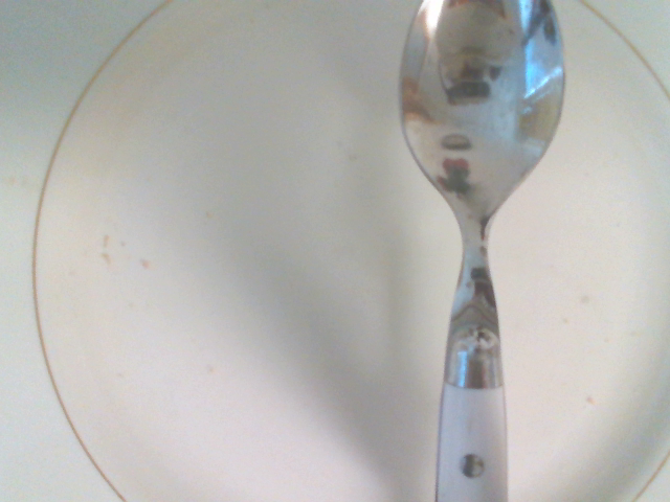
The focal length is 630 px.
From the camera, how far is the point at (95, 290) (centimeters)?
17 centimeters.

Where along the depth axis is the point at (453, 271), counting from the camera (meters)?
0.17 meters.

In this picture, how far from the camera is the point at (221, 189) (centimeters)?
17 centimeters.

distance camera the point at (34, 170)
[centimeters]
17 centimeters.

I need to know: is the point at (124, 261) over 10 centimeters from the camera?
Yes.

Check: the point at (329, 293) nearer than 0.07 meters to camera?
No.

